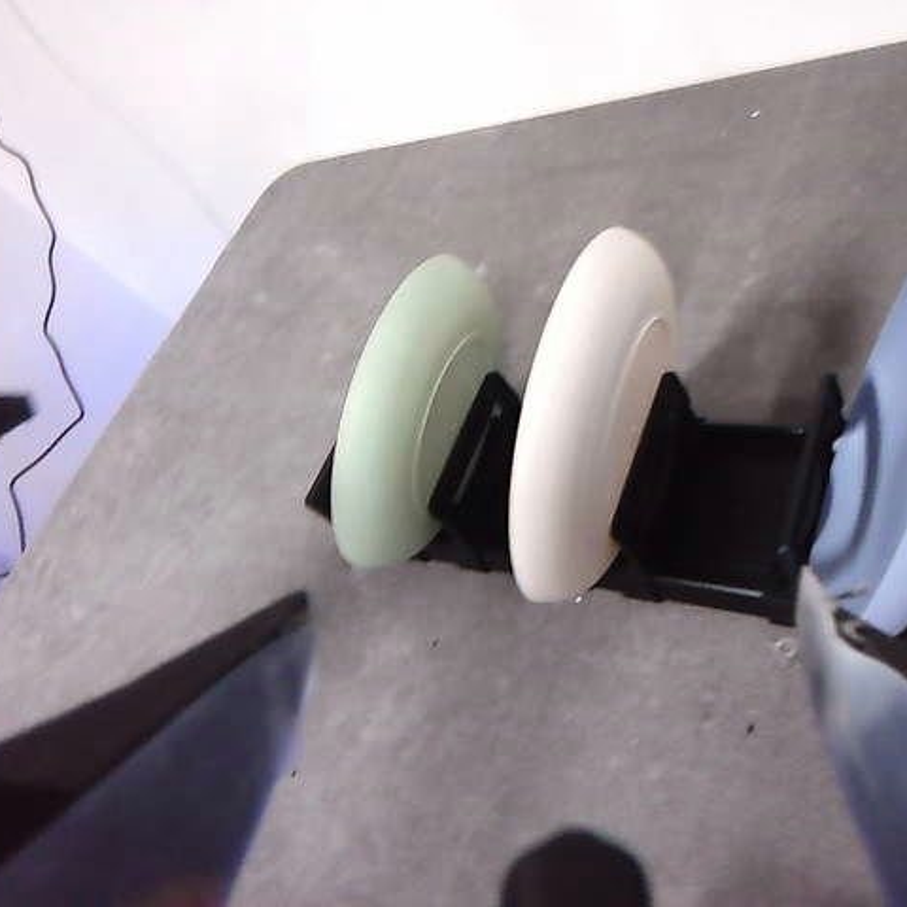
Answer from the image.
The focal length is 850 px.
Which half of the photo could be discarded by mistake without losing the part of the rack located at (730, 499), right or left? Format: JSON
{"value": "left"}
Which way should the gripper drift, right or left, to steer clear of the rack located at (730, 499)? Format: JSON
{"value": "left"}
